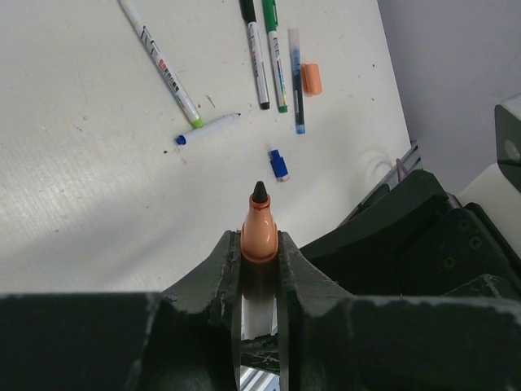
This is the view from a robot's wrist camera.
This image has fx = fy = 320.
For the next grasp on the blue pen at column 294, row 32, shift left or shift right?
Pretty sure it's right.
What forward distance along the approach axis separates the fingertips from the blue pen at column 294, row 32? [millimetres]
Approximately 367 mm.
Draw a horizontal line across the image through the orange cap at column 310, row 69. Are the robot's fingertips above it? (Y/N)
N.
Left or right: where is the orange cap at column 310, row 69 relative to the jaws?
Right, that's it.
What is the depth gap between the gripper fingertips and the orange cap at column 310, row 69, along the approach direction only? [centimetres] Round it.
Still 33 cm.
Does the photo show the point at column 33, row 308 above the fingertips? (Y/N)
N.
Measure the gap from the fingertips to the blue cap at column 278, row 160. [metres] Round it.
About 0.25 m straight-line.
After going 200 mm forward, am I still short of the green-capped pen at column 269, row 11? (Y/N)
Y.
